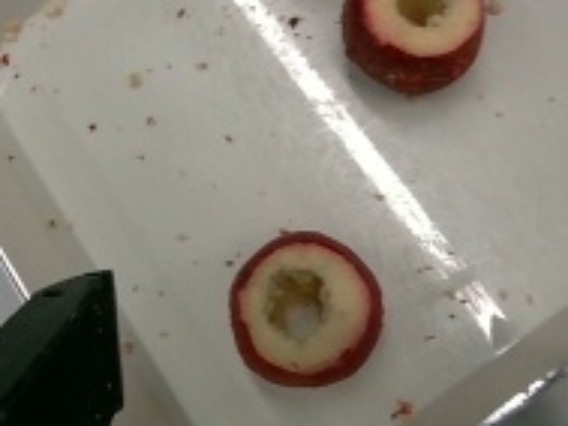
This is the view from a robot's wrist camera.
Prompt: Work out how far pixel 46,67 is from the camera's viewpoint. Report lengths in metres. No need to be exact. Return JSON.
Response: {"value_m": 0.17}

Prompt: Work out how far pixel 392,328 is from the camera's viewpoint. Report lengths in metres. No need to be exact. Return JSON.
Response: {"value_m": 0.14}

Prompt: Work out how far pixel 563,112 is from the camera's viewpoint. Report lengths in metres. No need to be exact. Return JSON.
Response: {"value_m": 0.14}

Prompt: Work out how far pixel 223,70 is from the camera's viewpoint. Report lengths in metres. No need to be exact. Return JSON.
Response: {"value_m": 0.16}

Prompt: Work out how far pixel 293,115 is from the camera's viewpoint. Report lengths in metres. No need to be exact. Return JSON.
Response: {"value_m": 0.15}

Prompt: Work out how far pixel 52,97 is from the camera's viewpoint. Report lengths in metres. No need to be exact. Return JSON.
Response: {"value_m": 0.16}

